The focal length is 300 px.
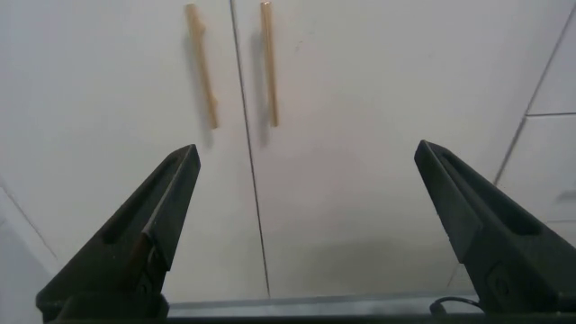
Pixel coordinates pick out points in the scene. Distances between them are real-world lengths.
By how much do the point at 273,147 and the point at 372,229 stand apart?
0.26 m

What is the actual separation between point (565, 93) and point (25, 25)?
26.52 inches

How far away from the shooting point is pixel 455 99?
390mm

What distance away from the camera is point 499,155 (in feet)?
1.48

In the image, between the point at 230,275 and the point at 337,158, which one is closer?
the point at 337,158

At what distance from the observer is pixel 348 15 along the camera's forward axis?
1.059ft

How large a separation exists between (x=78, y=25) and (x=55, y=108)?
11.9 centimetres

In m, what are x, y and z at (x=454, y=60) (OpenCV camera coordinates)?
(0.211, -0.132, 0.359)

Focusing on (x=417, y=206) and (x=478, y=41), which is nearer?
(x=478, y=41)

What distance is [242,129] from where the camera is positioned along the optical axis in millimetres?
403

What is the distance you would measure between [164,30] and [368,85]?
0.824ft

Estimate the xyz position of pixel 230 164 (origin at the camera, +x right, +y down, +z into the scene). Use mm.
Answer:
(-80, -3, 436)

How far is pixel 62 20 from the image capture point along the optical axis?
0.31m

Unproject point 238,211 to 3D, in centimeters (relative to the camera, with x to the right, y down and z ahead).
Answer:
(-7.8, 7.7, 49.7)

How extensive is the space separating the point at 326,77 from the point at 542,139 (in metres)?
0.35

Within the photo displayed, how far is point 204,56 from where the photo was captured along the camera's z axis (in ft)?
1.13

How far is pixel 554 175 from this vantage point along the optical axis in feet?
1.58

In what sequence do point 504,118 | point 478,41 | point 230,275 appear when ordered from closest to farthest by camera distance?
point 478,41 → point 504,118 → point 230,275

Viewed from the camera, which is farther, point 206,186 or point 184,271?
point 184,271

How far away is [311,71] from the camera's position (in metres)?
0.36

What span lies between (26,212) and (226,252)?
1.098 feet

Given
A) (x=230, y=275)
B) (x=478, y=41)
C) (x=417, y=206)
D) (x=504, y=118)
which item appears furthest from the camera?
(x=230, y=275)

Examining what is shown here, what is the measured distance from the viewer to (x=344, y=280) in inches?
25.01
